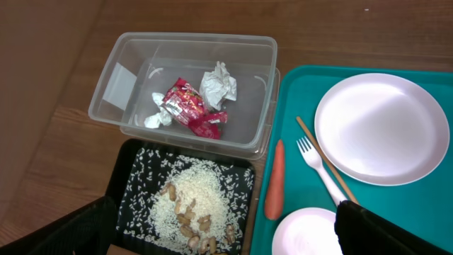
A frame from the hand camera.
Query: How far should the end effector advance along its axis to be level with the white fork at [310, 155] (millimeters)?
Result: I'd say 255 mm.
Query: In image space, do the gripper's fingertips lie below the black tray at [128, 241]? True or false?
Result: False.
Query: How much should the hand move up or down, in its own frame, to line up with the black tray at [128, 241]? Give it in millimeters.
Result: The TCP, moving up or down in the tool frame to center on the black tray at [128, 241], needs to go 303 mm down.
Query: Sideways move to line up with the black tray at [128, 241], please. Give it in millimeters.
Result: That's 183 mm left.
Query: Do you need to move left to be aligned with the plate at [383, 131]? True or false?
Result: false
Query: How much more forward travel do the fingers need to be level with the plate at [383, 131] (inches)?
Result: Estimated 10 in.
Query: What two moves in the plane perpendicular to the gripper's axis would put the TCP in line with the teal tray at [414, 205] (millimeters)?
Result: In the gripper's frame, pointing the fingers straight at the teal tray at [414, 205] calls for a shift of 274 mm right and 175 mm down.
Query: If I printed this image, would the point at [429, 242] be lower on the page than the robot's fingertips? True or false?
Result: True.
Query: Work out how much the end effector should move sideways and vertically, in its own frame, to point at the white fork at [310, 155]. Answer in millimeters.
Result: The alignment correction needed for the white fork at [310, 155] in the gripper's frame is 139 mm right and 138 mm down.
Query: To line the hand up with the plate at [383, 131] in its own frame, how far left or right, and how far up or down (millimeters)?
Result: The in-plane displacement from the gripper axis to the plate at [383, 131] amounts to 254 mm right and 96 mm down.
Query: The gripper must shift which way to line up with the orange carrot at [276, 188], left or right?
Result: Right, as far as I can tell.
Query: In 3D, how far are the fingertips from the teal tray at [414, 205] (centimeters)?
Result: I estimate 37 cm.
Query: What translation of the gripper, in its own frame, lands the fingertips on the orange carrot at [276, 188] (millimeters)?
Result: The gripper should go 79 mm right, 176 mm down and 217 mm forward.
